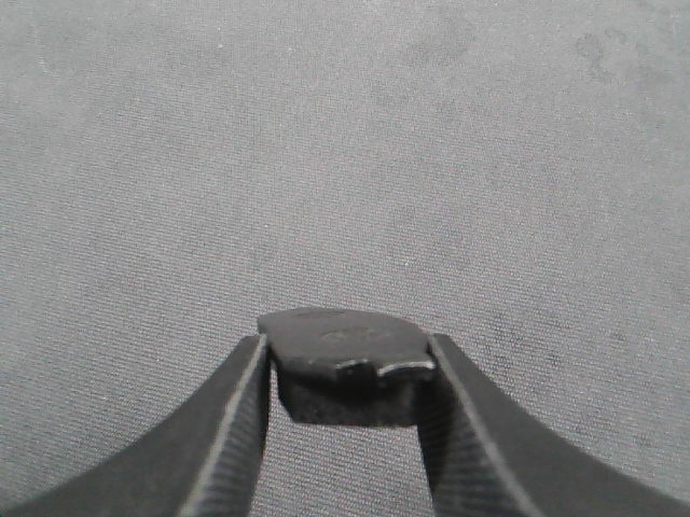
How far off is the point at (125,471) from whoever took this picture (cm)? 6.8cm
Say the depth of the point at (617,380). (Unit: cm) 26.3cm
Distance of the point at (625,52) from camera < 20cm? No
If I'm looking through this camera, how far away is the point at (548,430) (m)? 0.081m
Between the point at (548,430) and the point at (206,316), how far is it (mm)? 233mm
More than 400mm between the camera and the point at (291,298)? No
